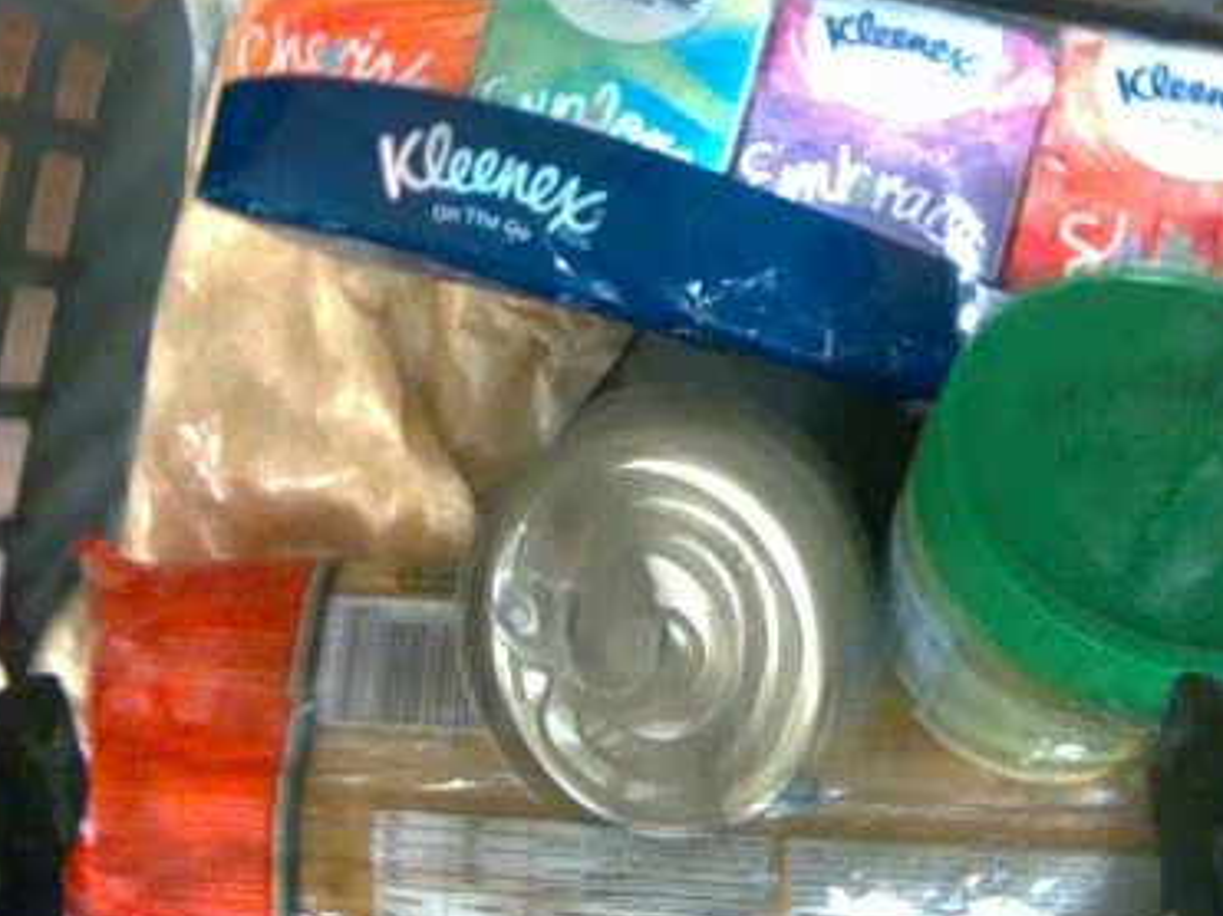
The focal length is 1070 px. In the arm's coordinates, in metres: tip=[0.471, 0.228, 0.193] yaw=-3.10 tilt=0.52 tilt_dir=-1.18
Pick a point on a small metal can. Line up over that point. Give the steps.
Small metal can: pixel (667, 571)
Spot straight below the gripper: (725, 571)
Offset right in the picture: about -0.010 m
Offset up in the picture: about -0.001 m
Picture right, in the arm's axes = (cos(yaw), sin(yaw)) = (cos(-3.10), sin(-3.10)) = (-0.999, -0.042)
Picture up, in the arm's axes = (-sin(yaw), cos(yaw)) = (0.042, -0.999)
Move = offset right * picture right + offset up * picture up = -0.010 * (-0.999, -0.042) + (-0.001) * (0.042, -0.999) = (0.010, 0.001) m
Goal = tip + move = (0.471, 0.228) + (0.010, 0.001) = (0.481, 0.229) m
Length of the move = sqrt(0.010^2 + 0.001^2) = 0.010 m
Lined up to begin with (within 0.02 m)? 0.010 < 0.02, so yes
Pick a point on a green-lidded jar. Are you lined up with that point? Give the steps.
Green-lidded jar: pixel (1155, 528)
Spot straight below the gripper: (725, 571)
Offset right in the picture: about 0.062 m
Offset up in the picture: about 0.011 m
Picture right, in the arm's axes = (cos(yaw), sin(yaw)) = (cos(-3.10), sin(-3.10)) = (-0.999, -0.042)
Picture up, in the arm's axes = (-sin(yaw), cos(yaw)) = (0.042, -0.999)
Move = offset right * picture right + offset up * picture up = 0.062 * (-0.999, -0.042) + 0.011 * (0.042, -0.999) = (-0.061, -0.014) m
Goal = tip + move = (0.471, 0.228) + (-0.061, -0.014) = (0.410, 0.214) m
Length of the move = sqrt((-0.061)^2 + (-0.014)^2) = 0.063 m
Lined up (within 0.02 m)? 0.063 >= 0.02, so no
